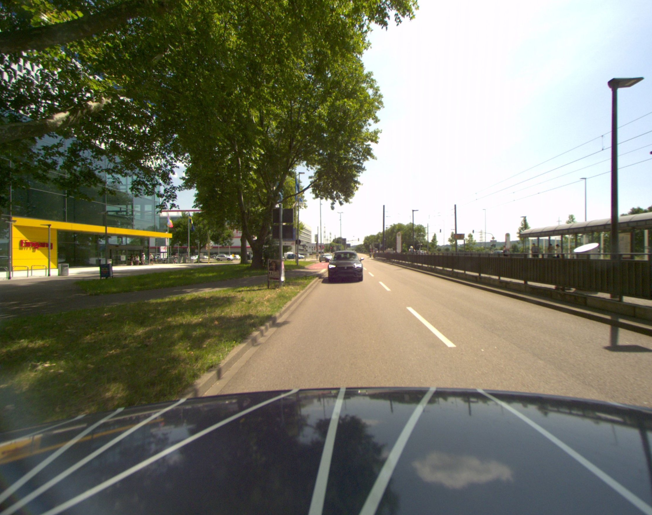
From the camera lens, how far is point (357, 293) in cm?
1057

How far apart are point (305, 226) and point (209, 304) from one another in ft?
140

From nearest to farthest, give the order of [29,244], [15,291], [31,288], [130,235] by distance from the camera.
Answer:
1. [15,291]
2. [31,288]
3. [29,244]
4. [130,235]

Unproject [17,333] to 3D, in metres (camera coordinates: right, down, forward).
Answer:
(-5.92, 1.46, 5.59)

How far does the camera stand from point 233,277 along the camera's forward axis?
1713 centimetres

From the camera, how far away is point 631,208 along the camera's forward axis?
54.1 m

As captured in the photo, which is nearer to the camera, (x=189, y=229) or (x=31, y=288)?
(x=31, y=288)

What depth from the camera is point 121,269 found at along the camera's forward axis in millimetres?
33136

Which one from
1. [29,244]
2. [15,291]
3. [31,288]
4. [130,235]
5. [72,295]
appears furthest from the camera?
[130,235]

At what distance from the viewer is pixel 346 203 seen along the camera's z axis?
21.3 m

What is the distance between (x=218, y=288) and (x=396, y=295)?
8498mm

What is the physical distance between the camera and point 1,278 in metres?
21.4

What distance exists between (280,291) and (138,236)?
42.2m

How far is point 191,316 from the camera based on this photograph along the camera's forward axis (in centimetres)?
666

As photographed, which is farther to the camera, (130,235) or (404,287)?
(130,235)

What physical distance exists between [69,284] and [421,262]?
2341 cm

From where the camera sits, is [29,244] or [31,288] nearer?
[31,288]

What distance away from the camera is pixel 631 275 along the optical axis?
474 centimetres

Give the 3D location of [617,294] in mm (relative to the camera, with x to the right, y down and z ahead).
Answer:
(5950, 741, 5005)

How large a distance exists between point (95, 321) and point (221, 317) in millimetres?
2821

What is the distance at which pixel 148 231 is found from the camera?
4158 cm

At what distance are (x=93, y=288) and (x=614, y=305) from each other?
19.9m

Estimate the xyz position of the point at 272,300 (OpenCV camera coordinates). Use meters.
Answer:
(-1.67, 1.38, 8.67)
